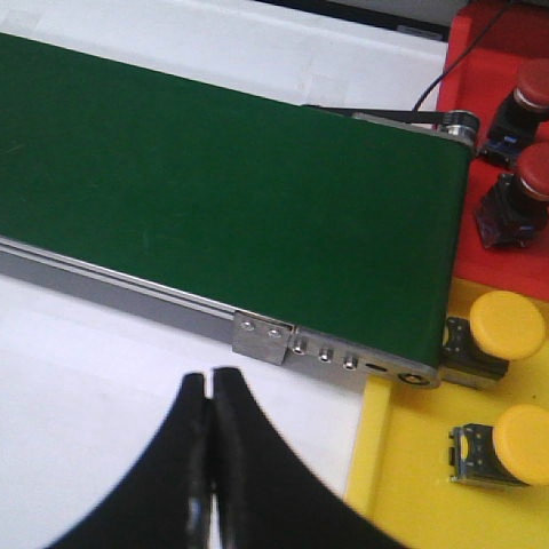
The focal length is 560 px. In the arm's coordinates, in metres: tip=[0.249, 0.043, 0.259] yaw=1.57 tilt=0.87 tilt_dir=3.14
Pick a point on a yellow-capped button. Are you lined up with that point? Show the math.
Yellow-capped button: pixel (534, 443)
Spot straight below the gripper: (221, 521)
Offset right in the picture ≈ 0.149 m
Offset up in the picture ≈ 0.025 m
Picture right, in the arm's axes = (cos(yaw), sin(yaw)) = (cos(1.57), sin(1.57)) = (0.001, 1.000)
Picture up, in the arm's axes = (-sin(yaw), cos(yaw)) = (-1.000, 0.001)
Move = offset right × picture right + offset up × picture up = 0.149 × (0.001, 1.000) + 0.025 × (-1.000, 0.001) = (-0.025, 0.149) m
Target = tip + move = (0.249, 0.043) + (-0.025, 0.149) = (0.224, 0.192) m
Length of the move = √((-0.025)² + 0.149²) = 0.151 m
Lined up (within 0.02 m)? 0.151 ≥ 0.02, so no
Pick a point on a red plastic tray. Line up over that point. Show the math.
Red plastic tray: pixel (539, 271)
Spot straight below the gripper: (221, 521)
Offset right in the picture ≈ 0.222 m
Offset up in the picture ≈ 0.152 m
Picture right, in the arm's axes = (cos(yaw), sin(yaw)) = (cos(1.57), sin(1.57)) = (0.001, 1.000)
Picture up, in the arm's axes = (-sin(yaw), cos(yaw)) = (-1.000, 0.001)
Move = offset right × picture right + offset up × picture up = 0.222 × (0.001, 1.000) + 0.152 × (-1.000, 0.001) = (-0.152, 0.222) m
Target = tip + move = (0.249, 0.043) + (-0.152, 0.222) = (0.097, 0.265) m
Length of the move = √((-0.152)² + 0.222²) = 0.269 m
Lined up before moving (within 0.02 m)? 0.269 ≥ 0.02, so no
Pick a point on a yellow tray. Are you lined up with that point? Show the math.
Yellow tray: pixel (399, 486)
Spot straight below the gripper: (221, 521)
Offset right in the picture ≈ 0.105 m
Offset up in the picture ≈ 0.017 m
Picture right, in the arm's axes = (cos(yaw), sin(yaw)) = (cos(1.57), sin(1.57)) = (0.001, 1.000)
Picture up, in the arm's axes = (-sin(yaw), cos(yaw)) = (-1.000, 0.001)
Move = offset right × picture right + offset up × picture up = 0.105 × (0.001, 1.000) + 0.017 × (-1.000, 0.001) = (-0.017, 0.105) m
Target = tip + move = (0.249, 0.043) + (-0.017, 0.105) = (0.232, 0.148) m
Length of the move = √((-0.017)² + 0.105²) = 0.106 m
Lined up (within 0.02 m)? 0.106 ≥ 0.02, so no
